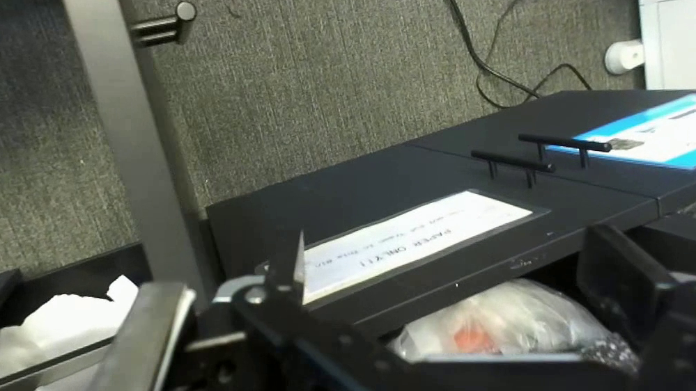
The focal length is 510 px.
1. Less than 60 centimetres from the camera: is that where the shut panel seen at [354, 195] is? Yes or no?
No.
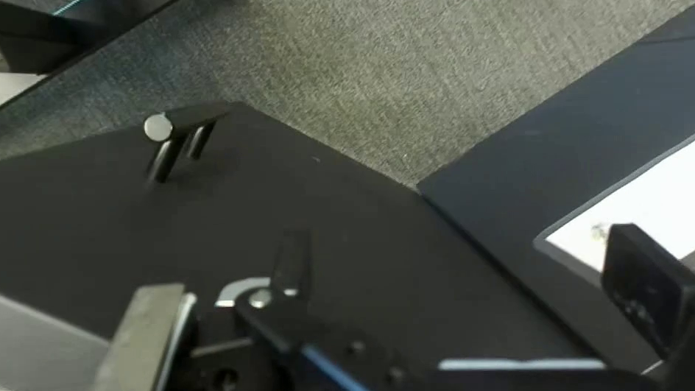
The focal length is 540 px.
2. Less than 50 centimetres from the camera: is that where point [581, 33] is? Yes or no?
No.
